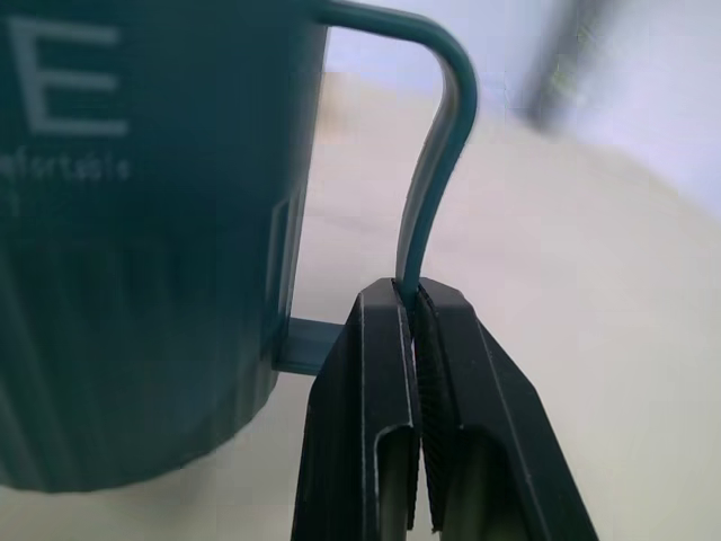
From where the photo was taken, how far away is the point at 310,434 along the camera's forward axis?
2.47 inches

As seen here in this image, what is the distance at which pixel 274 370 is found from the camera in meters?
0.097

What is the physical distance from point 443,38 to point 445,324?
4.3 centimetres

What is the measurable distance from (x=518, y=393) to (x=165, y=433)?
0.063 meters

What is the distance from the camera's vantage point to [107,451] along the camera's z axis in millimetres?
79

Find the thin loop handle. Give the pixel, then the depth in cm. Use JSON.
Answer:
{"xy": [434, 182], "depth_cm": 7.7}

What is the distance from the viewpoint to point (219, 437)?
0.090 meters

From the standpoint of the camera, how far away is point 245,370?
3.35 inches

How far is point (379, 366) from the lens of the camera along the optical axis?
0.210 feet

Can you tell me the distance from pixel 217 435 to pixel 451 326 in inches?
2.08

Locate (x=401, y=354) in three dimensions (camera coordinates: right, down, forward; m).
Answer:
(0.007, 0.013, 0.066)

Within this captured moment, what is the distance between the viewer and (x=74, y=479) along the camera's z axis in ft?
0.262

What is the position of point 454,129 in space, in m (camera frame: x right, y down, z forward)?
(0.016, -0.023, 0.071)

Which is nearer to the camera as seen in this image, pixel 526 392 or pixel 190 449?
pixel 526 392

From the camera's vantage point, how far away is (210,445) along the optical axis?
90 mm
